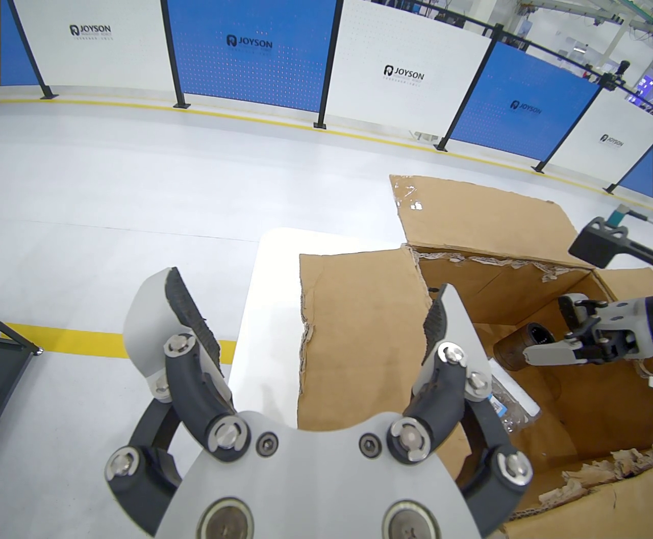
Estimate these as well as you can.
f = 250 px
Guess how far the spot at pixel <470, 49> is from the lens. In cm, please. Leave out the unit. 204.1
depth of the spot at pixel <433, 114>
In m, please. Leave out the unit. 2.474
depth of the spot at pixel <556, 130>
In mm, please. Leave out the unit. 2552
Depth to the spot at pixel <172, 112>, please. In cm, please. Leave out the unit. 219.3
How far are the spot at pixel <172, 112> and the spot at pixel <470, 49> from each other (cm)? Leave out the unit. 280.5
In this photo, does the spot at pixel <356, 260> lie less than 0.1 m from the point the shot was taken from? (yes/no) No.
